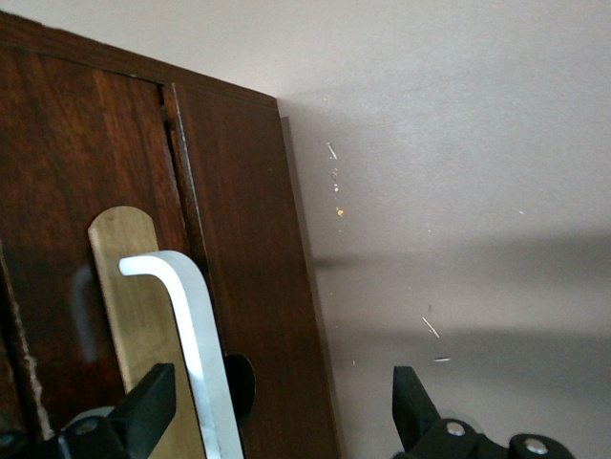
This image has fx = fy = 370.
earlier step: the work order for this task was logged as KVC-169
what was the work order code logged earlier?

the work order was logged as KVC-169.

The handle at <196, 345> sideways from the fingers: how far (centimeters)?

3cm to the left

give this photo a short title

white handle on dark wood

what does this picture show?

it shows a curved white handle and a brass-coloured plate on dark wood beside a pale, marked surface, with black gripper parts at the bottom.

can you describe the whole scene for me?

a dark brown wooden piece with a brass-coloured plate and a curved white handle fills the left side, next to a plain greyish wall or surface with small chips and scratches. black gripper parts poke in along the bottom edge, and soft shadows fall across the pale surface.

